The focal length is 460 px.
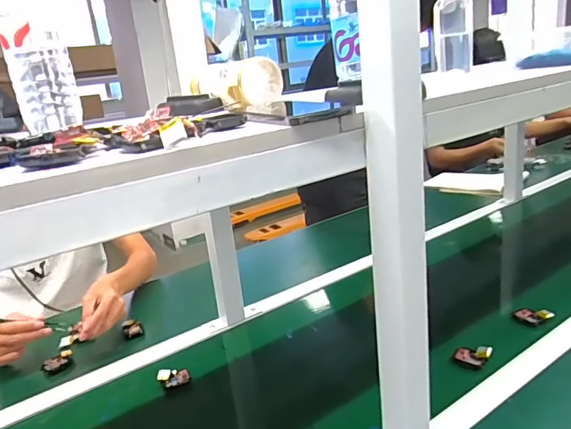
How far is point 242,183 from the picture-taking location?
394 mm

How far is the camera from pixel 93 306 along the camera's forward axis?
831 mm

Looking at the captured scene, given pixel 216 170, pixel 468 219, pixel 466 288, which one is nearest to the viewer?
pixel 216 170

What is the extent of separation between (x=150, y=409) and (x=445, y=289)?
1226 mm

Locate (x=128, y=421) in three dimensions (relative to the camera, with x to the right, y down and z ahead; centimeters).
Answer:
(-38.1, 50.0, 112.1)

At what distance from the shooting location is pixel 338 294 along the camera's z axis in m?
1.525

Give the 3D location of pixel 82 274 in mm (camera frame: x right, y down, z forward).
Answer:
(-490, 144, 1104)

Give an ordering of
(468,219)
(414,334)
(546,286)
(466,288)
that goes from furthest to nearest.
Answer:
(466,288)
(468,219)
(546,286)
(414,334)

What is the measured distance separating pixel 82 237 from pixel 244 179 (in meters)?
0.137

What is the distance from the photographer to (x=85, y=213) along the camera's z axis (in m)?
0.325

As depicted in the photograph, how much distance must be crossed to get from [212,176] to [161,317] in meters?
0.797

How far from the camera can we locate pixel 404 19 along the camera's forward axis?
40.8cm

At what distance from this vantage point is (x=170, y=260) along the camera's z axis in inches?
109.73

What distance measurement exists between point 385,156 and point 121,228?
9.79 inches

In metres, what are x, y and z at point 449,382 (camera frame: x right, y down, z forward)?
(0.251, 0.257, 0.723)

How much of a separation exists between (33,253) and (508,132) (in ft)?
4.147

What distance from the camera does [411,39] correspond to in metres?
0.415

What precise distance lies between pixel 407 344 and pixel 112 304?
555mm

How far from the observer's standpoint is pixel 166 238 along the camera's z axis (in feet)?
9.338

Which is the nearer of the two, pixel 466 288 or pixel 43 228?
pixel 43 228

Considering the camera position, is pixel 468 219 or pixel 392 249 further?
pixel 468 219

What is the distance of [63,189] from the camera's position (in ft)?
1.025

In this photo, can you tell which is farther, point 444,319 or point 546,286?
point 444,319
